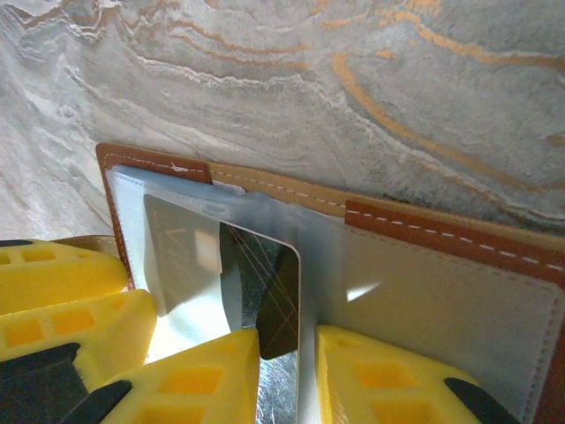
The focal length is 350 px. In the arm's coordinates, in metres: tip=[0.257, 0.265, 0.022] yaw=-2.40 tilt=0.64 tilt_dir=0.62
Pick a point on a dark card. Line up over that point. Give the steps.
Dark card: pixel (265, 296)
Where the gripper would land: (287, 343)
Error right in the picture ≈ -0.006 m
Error up in the picture ≈ 0.015 m
Picture right, in the arm's axes = (cos(yaw), sin(yaw)) = (cos(-2.40), sin(-2.40)) = (-0.737, -0.675)
Picture up, in the arm's axes = (-sin(yaw), cos(yaw)) = (0.675, -0.737)
Move = error right · picture right + error up · picture up = -0.006 · (-0.737, -0.675) + 0.015 · (0.675, -0.737) = (0.015, -0.007) m
New position = tip + move = (0.257, 0.265) + (0.015, -0.007) = (0.272, 0.258) m
Distance to move = √(0.015² + (-0.007)²) = 0.017 m
Lined up already (within 0.02 m)? 0.017 < 0.02, so yes
